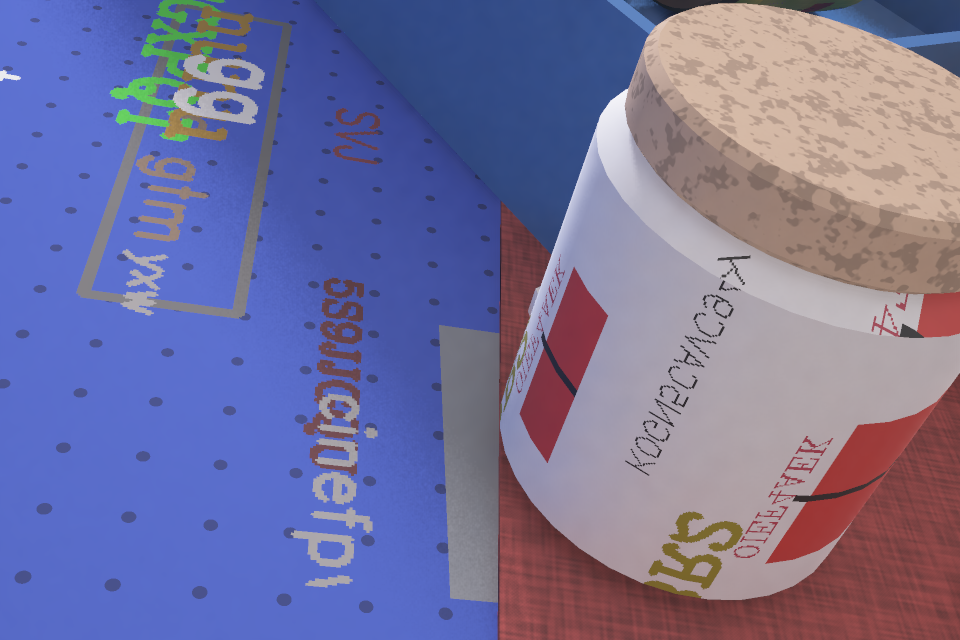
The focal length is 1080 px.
Q1. How far away does the jar at (743,301) sit from the point where this was shot?
A. 18.0 cm
B. 5.8 cm
C. 8.5 cm
D. 12.3 cm
A1. A.

Q2. How far away does the spot at (623,103) sit from the point where this was shot?
A. 15.1 cm
B. 29.8 cm
C. 21.2 cm
D. 10.7 cm
A2. C.

Q3. How far away does the spot at (947,25) sit from the point where this was shot?
A. 36.1 cm
B. 51.2 cm
A3. B.

Q4. How far away does the spot at (447,127) sit from the point where this was shot?
A. 66.5 cm
B. 34.8 cm
C. 127.3 cm
D. 243.4 cm
A4. B.

